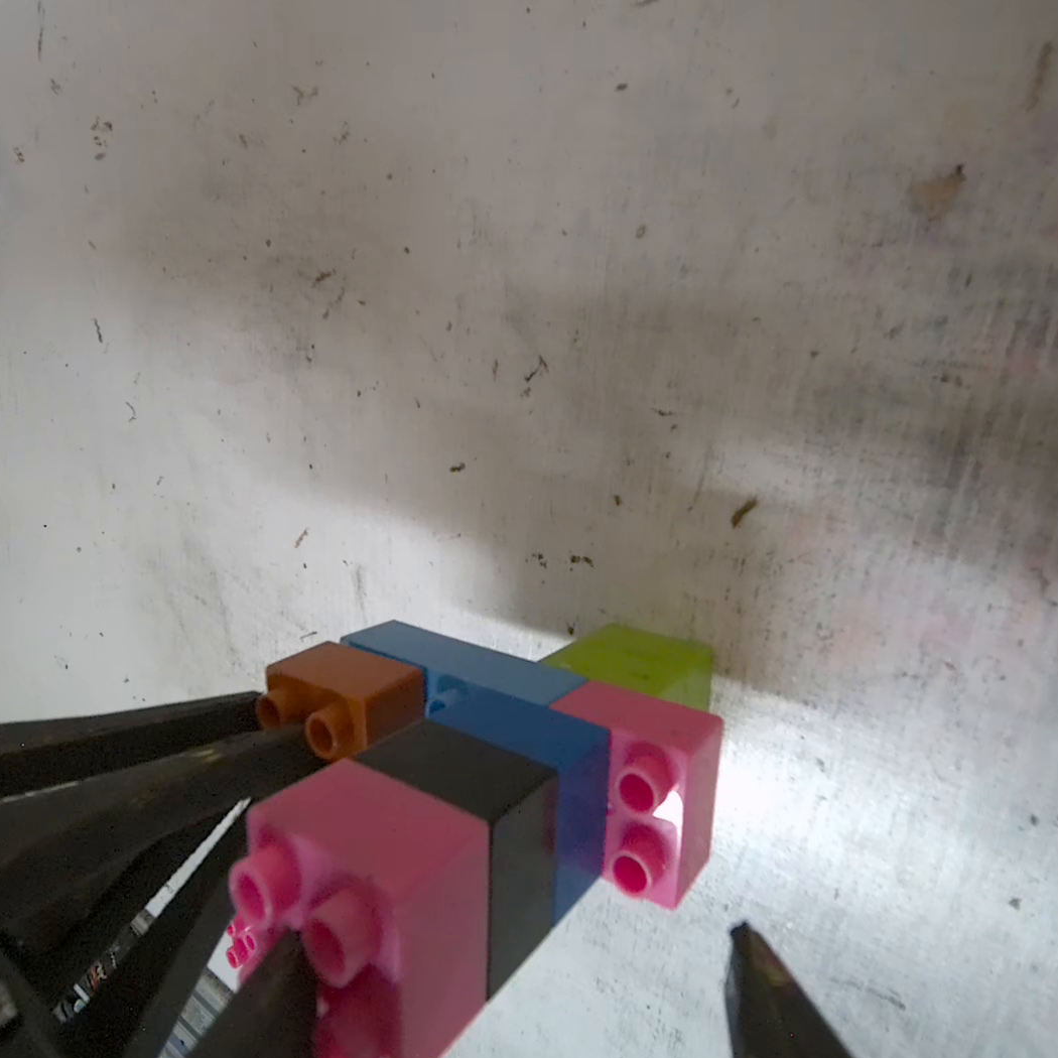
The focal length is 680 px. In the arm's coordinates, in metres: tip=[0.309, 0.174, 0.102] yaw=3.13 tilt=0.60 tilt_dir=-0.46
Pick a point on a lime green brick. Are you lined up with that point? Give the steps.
Lime green brick: at (640, 661)
Going straight down, the gripper lands at: (653, 822)
Gap right in the image ~ -0.019 m
Gap up in the image ~ 0.018 m
Image right, in the arm's axes = (cos(yaw), sin(yaw)) = (cos(3.13), sin(3.13)) = (-1.000, 0.012)
Image up, in the arm's axes = (-sin(yaw), cos(yaw)) = (-0.012, -1.000)
Move = gap right * image right + gap up * image up = -0.019 * (-1.000, 0.012) + 0.018 * (-0.012, -1.000) = (0.019, -0.018) m
New position = tip + move = (0.309, 0.174) + (0.019, -0.018) = (0.328, 0.156) m
Distance to move = sqrt(0.019**2 + (-0.018)**2) = 0.026 m
Lined up (within 0.02 m)? 0.026 >= 0.02, so no
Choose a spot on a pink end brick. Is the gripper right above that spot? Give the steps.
Pink end brick: at (666, 741)
Going straight down, the gripper lands at: (653, 822)
Gap right in the image ~ 0.001 m
Gap up in the image ~ 0.015 m
Image right, in the arm's axes = (cos(yaw), sin(yaw)) = (cos(3.13), sin(3.13)) = (-1.000, 0.012)
Image up, in the arm's axes = (-sin(yaw), cos(yaw)) = (-0.012, -1.000)
Move = gap right * image right + gap up * image up = 0.001 * (-1.000, 0.012) + 0.015 * (-0.012, -1.000) = (-0.001, -0.015) m
New position = tip + move = (0.309, 0.174) + (-0.001, -0.015) = (0.308, 0.159) m
Distance to move = sqrt((-0.001)**2 + (-0.015)**2) = 0.015 m
Lined up (within 0.02 m)? 0.015 < 0.02, so yes
